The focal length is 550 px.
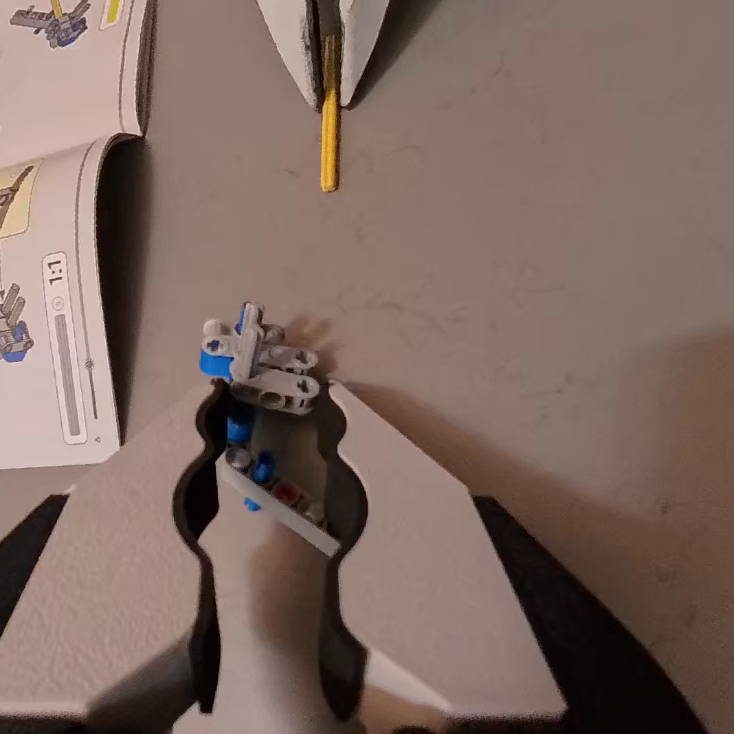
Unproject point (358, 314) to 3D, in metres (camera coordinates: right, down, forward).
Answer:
(-0.005, -0.014, 0.168)

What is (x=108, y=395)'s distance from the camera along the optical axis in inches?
6.66

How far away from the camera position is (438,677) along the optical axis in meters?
0.064

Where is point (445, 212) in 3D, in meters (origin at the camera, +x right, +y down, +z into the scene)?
(0.019, -0.042, 0.173)

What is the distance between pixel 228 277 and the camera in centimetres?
18.3

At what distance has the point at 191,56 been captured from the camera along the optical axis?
220mm

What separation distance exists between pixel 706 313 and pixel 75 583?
147 millimetres

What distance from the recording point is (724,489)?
13.3 centimetres

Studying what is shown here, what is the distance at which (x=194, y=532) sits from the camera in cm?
9.6

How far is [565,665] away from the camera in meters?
0.069

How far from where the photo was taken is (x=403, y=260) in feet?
0.559

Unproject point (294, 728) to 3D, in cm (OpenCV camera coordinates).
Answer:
(-1.9, 9.4, 13.1)

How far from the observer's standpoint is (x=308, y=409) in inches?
5.77
